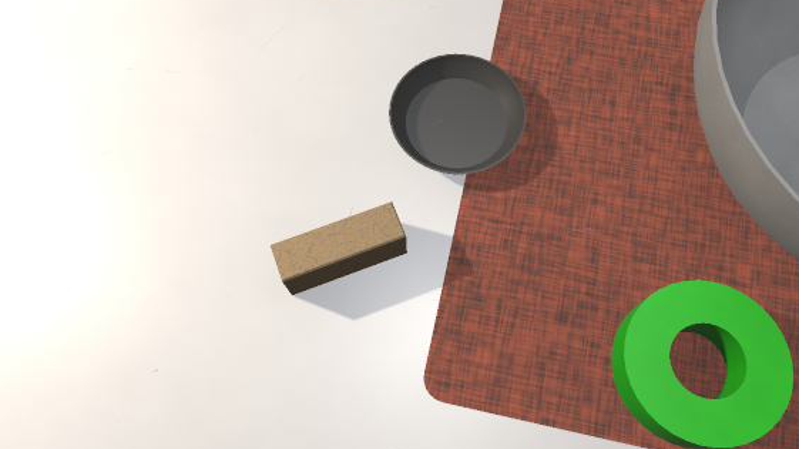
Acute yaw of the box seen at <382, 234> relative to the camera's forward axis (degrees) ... 73
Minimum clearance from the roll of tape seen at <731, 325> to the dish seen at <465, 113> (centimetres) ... 9.1
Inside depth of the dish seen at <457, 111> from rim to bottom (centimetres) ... 1.0
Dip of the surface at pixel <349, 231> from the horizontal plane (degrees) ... 0
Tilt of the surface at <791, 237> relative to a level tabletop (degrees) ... 76
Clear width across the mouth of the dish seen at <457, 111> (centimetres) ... 6.6
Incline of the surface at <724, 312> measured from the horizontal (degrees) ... 0
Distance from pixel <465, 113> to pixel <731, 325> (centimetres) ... 15.9
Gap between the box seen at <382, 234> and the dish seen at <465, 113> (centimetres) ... 2.7
